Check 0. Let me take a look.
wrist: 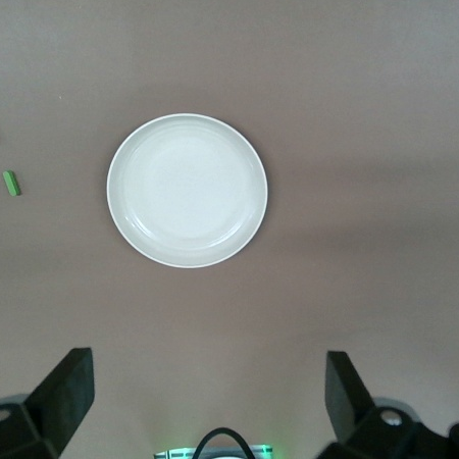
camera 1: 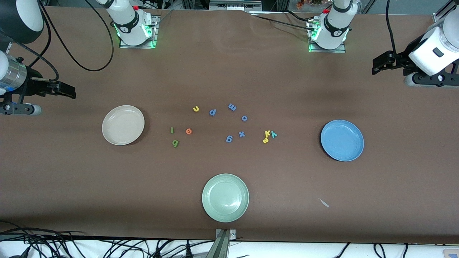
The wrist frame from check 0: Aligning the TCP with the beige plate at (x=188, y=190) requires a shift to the left.
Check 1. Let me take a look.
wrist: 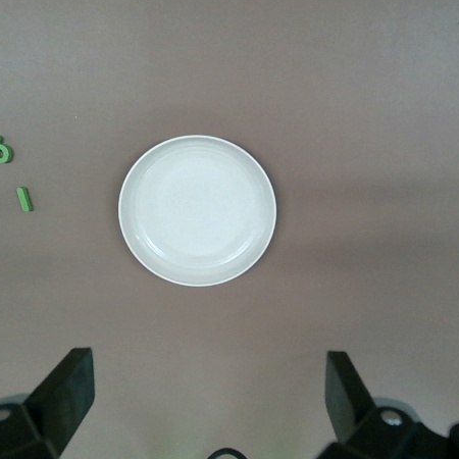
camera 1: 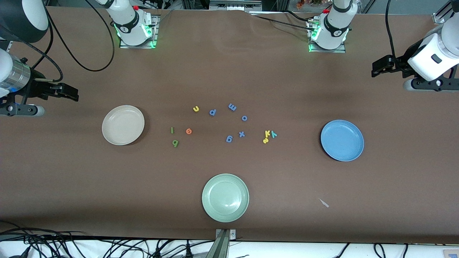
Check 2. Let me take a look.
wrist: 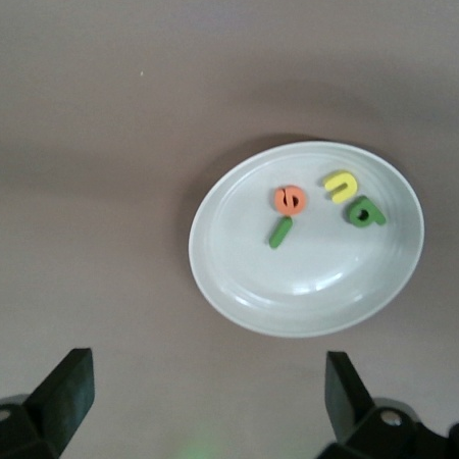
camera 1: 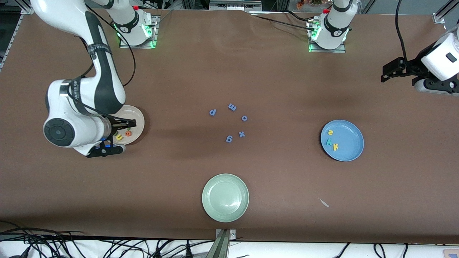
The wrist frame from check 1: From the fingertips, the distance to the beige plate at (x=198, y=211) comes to 14.3 inches.
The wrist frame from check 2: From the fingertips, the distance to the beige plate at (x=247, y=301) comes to 8.7 inches.
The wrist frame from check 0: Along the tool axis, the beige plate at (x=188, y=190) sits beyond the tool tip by 14.0 inches.
